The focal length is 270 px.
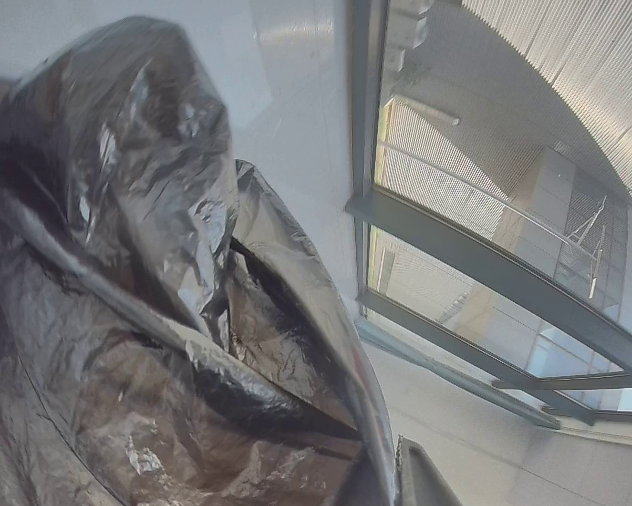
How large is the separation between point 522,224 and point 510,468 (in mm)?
3568

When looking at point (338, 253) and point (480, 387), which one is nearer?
point (338, 253)

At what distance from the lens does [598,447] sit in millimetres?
1338

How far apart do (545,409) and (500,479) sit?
1.114 m

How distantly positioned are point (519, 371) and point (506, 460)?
5.517ft

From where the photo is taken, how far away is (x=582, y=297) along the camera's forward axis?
0.846 meters

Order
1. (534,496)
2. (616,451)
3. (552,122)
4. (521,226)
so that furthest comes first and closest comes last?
(534,496)
(616,451)
(521,226)
(552,122)

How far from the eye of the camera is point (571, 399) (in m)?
1.790

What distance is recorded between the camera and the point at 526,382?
1.837m

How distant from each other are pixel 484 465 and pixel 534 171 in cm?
359.0

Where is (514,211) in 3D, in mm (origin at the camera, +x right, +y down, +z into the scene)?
(701, -179, 827)

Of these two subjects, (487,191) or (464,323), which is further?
(464,323)

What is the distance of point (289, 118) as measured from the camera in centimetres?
65.7

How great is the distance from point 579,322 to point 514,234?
535mm

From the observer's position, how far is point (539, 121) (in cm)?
54.0

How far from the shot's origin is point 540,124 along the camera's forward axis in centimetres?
54.6

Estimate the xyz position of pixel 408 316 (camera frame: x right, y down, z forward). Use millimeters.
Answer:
(812, 555, 2270)

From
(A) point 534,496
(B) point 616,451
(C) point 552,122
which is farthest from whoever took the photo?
(A) point 534,496

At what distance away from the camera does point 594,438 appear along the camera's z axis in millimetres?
1441

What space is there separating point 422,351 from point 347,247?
1.881m

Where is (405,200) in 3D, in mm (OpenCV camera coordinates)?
(391, -241, 1184)

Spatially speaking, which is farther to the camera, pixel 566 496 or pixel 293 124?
pixel 566 496

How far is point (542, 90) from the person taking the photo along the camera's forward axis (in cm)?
48.0
